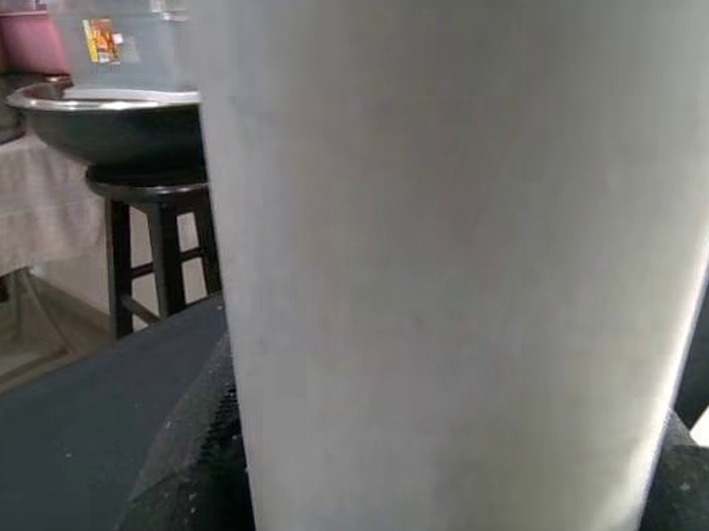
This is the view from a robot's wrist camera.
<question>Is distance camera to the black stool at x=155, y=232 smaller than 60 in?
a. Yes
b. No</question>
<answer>a.</answer>
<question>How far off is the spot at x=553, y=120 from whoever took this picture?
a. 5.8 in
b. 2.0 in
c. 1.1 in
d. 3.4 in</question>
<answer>b.</answer>
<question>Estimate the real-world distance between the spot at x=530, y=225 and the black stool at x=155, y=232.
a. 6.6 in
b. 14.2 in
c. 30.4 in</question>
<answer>c.</answer>
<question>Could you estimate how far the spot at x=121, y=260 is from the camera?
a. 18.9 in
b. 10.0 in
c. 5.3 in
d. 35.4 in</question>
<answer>d.</answer>
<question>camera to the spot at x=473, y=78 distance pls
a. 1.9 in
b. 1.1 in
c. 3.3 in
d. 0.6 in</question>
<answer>a.</answer>
